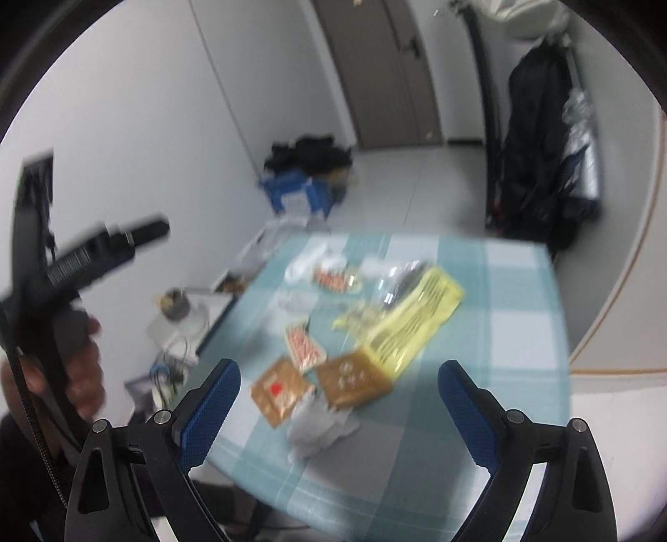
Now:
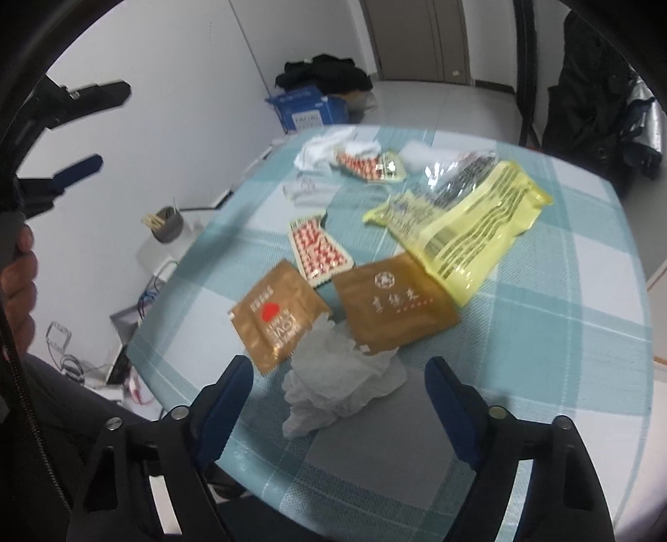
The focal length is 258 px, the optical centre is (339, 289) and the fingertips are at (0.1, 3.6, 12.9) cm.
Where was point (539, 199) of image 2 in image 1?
[456, 293]
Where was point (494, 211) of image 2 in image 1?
[421, 310]
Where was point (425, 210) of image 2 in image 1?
[372, 316]
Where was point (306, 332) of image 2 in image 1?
[299, 402]
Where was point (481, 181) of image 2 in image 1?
[413, 289]
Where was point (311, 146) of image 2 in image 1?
[296, 265]
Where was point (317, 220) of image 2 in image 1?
[303, 326]
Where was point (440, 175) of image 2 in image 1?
[384, 288]
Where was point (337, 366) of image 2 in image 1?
[317, 419]
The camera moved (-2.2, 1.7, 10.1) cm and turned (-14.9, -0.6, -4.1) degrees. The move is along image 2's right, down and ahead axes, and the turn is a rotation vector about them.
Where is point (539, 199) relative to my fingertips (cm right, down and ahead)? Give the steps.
Same point in image 1: (456, 293)
Lens distortion: too large to triangulate
Estimated depth ≈ 13.5 cm
Right of the camera ≈ 14.3 cm
Down from the camera ≈ -6.5 cm
Offset = (right, down, depth) - fingertips = (14.3, -6.5, 13.5) - (0.1, 3.6, 12.9) = (14.2, -10.1, 0.6) cm
Between the fingers? no
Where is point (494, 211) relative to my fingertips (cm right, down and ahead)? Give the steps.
Same point in image 1: (421, 310)
Lens distortion: too large to triangulate
Estimated depth ≈ 15.4 cm
Right of the camera ≈ 11.1 cm
Down from the camera ≈ -5.6 cm
Offset = (right, down, depth) - fingertips = (11.1, -5.6, 15.4) - (0.1, 3.6, 12.9) = (11.0, -9.2, 2.5) cm
Between the fingers? no
